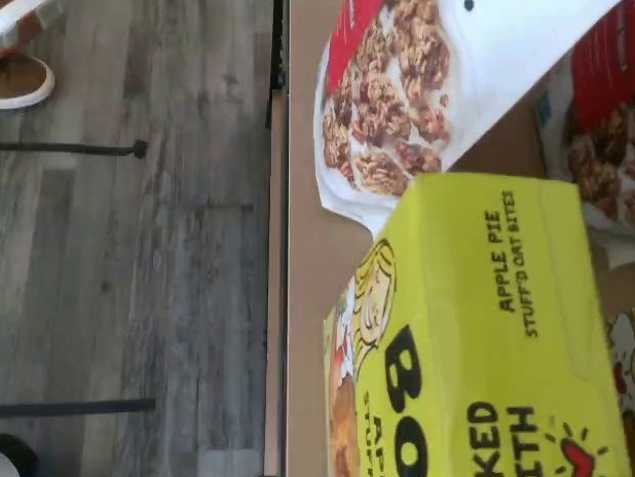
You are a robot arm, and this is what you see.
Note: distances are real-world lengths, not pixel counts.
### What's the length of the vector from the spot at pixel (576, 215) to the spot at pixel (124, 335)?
My estimate is 949 millimeters.

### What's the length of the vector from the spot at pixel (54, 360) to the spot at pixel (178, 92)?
My estimate is 553 millimeters.

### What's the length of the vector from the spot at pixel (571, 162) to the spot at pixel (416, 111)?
My estimate is 130 millimeters.

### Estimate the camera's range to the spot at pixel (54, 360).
Approximately 996 millimeters.

